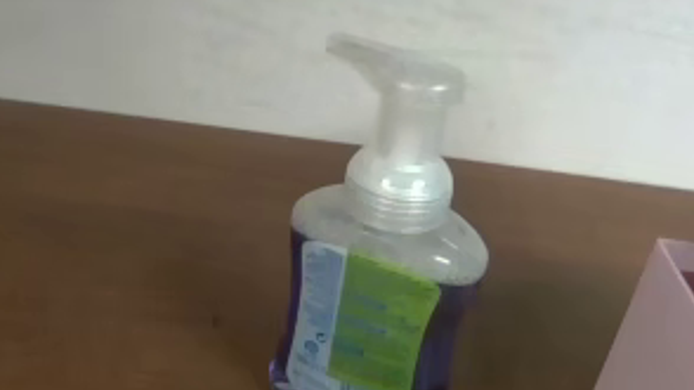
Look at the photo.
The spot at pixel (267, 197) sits 53.2 centimeters from the camera.
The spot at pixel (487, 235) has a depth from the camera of 52.8 centimeters.
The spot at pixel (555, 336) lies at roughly 43.2 centimeters from the camera.
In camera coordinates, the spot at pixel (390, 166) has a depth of 29.1 centimeters.
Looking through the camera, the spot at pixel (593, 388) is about 39.6 centimeters away.
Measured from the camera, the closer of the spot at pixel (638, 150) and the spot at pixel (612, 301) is the spot at pixel (612, 301).
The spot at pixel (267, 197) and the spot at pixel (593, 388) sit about 24.9 centimeters from each other.
